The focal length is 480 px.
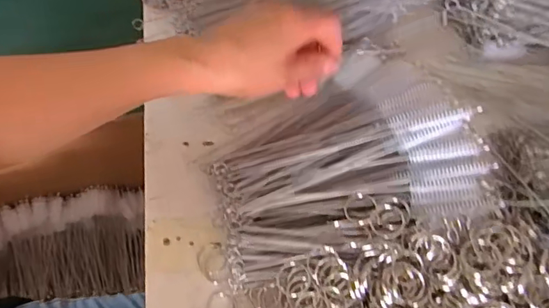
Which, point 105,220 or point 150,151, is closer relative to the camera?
point 150,151

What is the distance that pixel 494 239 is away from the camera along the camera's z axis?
35.3cm

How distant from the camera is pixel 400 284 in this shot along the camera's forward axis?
356 millimetres

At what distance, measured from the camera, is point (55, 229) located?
89.4 centimetres

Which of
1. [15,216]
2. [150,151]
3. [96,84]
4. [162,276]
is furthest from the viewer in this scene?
[15,216]

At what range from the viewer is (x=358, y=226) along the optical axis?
37.1 centimetres

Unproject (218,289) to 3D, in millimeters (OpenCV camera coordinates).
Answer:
(-44, 107, 373)

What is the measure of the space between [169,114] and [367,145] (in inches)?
7.09

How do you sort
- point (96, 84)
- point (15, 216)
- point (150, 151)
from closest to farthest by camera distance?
point (96, 84), point (150, 151), point (15, 216)

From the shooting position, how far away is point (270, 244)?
36.5 centimetres

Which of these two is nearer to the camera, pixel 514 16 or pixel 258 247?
pixel 258 247

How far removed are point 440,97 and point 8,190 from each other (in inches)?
31.36

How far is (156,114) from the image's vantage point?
0.43m

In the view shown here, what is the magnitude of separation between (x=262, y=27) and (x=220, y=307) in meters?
0.21

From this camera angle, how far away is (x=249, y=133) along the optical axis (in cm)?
43.9

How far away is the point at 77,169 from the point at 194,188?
522 millimetres

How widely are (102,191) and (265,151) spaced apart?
622 millimetres

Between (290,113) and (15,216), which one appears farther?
(15,216)

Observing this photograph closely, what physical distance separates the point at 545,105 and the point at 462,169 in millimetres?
142

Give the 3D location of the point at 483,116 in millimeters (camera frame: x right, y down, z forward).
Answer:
(196, -35, 470)

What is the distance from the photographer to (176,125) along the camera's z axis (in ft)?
1.43

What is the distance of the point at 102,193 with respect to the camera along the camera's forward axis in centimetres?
91.6

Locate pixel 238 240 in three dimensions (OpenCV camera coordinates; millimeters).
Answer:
(-28, 66, 361)
